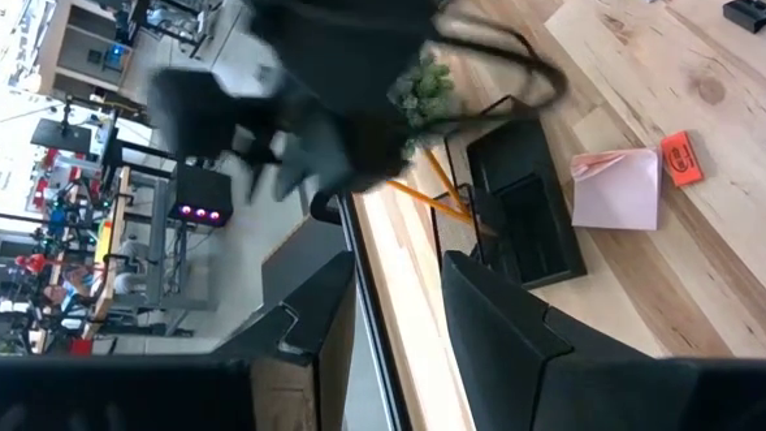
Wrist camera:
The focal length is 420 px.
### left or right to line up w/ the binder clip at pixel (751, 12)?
Right

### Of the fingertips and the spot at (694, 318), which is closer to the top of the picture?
The fingertips

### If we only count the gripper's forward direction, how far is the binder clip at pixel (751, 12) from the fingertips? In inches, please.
11.4 inches

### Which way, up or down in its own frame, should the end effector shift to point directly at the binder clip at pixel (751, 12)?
Up

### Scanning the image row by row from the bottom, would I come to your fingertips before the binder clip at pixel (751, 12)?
Yes

